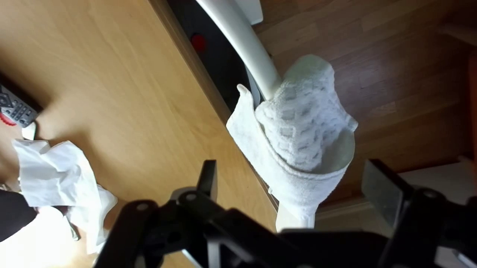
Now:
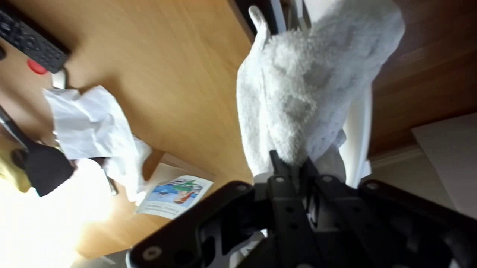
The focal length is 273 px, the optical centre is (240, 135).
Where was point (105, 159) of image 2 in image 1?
[68, 207]
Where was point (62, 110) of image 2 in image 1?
[29, 158]
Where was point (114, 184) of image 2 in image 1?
[77, 230]
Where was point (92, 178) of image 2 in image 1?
[54, 225]
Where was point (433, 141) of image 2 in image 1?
hidden
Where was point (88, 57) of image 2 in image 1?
[59, 113]
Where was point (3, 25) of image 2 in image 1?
out of view
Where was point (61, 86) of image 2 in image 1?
[30, 137]
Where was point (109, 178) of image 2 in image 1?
[72, 225]
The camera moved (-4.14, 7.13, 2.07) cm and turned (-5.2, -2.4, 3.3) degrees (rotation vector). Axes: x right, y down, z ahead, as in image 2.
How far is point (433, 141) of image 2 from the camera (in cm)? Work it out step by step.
In image 1: hidden, so can't triangulate
Depth by eye ≈ 129.7 cm
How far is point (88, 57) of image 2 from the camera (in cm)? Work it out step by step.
In image 1: (59, 113)
Lens distortion: small
With the camera's turn undone = (59, 113) rotated by (5.2, 2.4, -3.3) degrees = (72, 99)
Parallax in y = 99 - 57 = 42 px
Pixels from centre = 99 - 135 = -36 px
Depth = (focal length * move down - pixels from centre * move ahead) / parallax = (273 * 7.13 - (-36) * 2.07) / 42 = (1946.49 - (-74.52)) / 42 = 2021.01 / 42 = 48.1 cm
